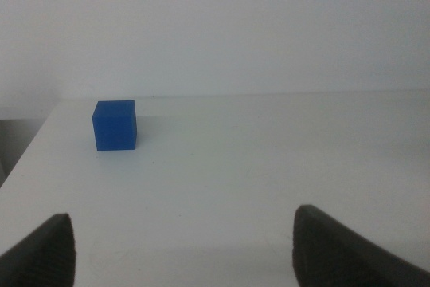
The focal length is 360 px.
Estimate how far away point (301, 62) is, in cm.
62.2
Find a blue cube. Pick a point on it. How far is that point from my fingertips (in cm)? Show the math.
Where the fingertips would meet: at (190, 231), depth ~ 11.9 cm
Blue cube: at (115, 125), depth ~ 47.2 cm
Forward = object depth - fingertip depth = 47.2 - 11.9 = 35.3 cm
Right of the fingertips ~ -8.8 cm
Down from the fingertips ~ -5.4 cm
Distance = sqrt(forward**2 + right**2 + down**2) = sqrt(35.3**2 + (-8.8)**2 + (-5.4)**2) = 36.8 cm
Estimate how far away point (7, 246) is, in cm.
34.6
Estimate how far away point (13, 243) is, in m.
0.347
